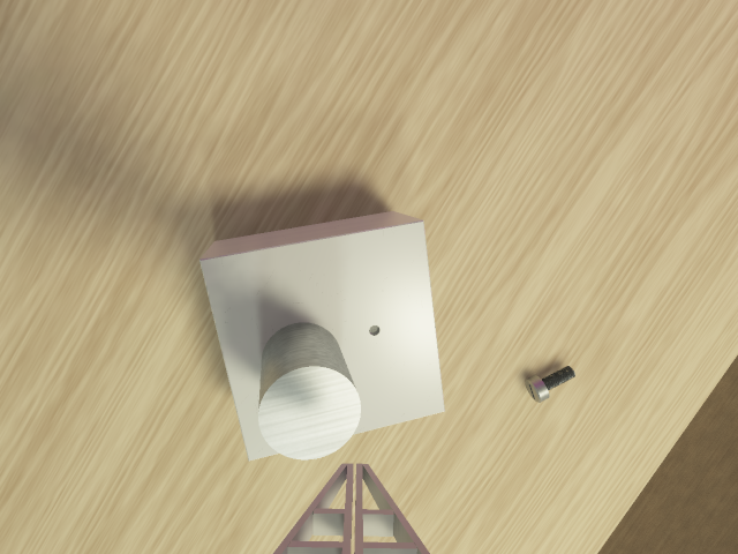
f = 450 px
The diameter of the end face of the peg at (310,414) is 34mm.
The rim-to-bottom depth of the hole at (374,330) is 4mm.
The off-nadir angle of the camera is 18 degrees.
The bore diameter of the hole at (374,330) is 5mm.
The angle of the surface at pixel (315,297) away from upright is 90 degrees.
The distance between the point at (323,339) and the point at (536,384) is 153mm.
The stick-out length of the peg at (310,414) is 45mm.
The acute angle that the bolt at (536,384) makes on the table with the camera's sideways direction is 22 degrees.
